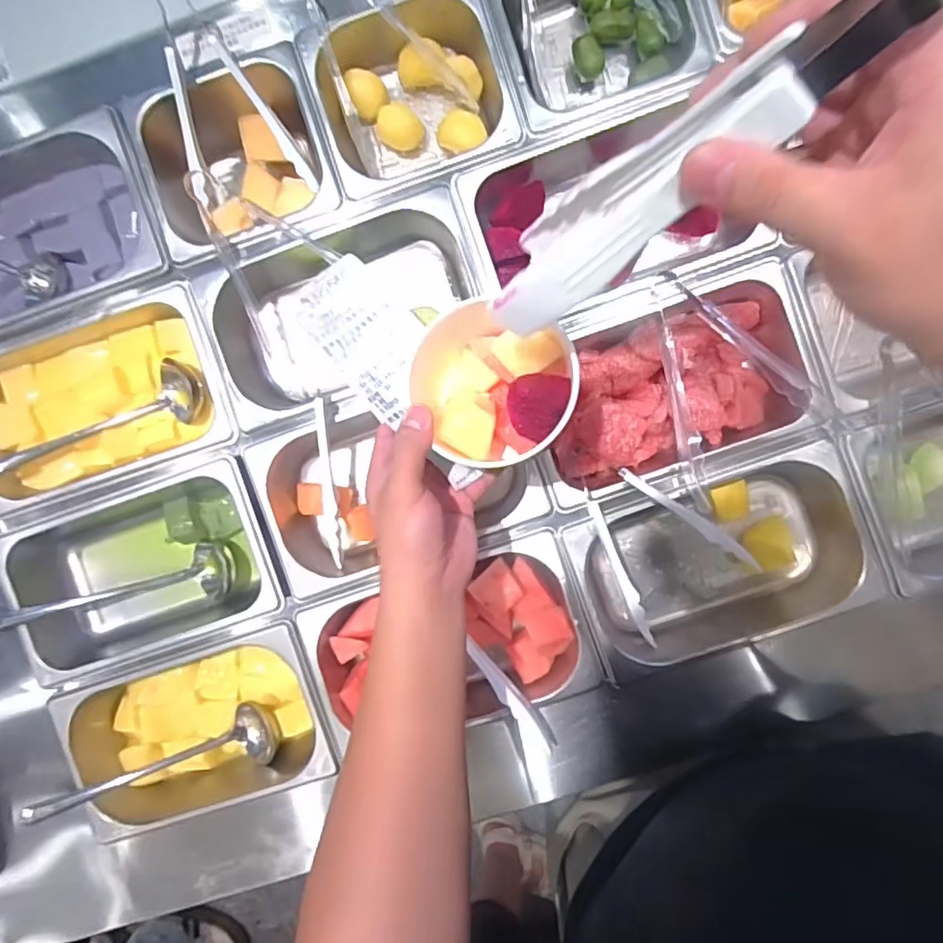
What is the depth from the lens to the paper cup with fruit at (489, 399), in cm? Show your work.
Edge pixels: (408, 386), (580, 386)
Actual size across the view ≈ 11.5 cm
Size in the image = 580 − 408 = 172 px
Focal length ≈ 580 px
Depth = focal length × actual size ÷ size in the image = 580 × 11.5 ÷ 172 = 38.8 cm
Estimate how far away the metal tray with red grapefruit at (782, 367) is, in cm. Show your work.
Edge pixels: (552, 485), (845, 398)
Actual size across the view ≈ 27.6 cm
Size in the image = √((845 − 552)² + (485 − 398)²) = 306 px
Depth = focal length × actual size ÷ size in the image = 580 × 27.6 ÷ 306 = 52.3 cm
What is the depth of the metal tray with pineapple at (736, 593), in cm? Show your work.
Edge pixels: (589, 602), (860, 510)
Actual size across the view ≈ 26.7 cm
Size in the image = √((860 − 589)² + (602 − 510)²) = 286 px
Depth = focal length × actual size ÷ size in the image = 580 × 26.7 ÷ 286 = 54.1 cm
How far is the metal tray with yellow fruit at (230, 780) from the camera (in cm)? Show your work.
Edge pixels: (70, 773), (316, 698)
Actual size across the view ≈ 25.2 cm
Size in the image = √((316 − 70)² + (773 − 698)²) = 257 px
Depth = focal length × actual size ÷ size in the image = 580 × 25.2 ÷ 257 = 56.9 cm
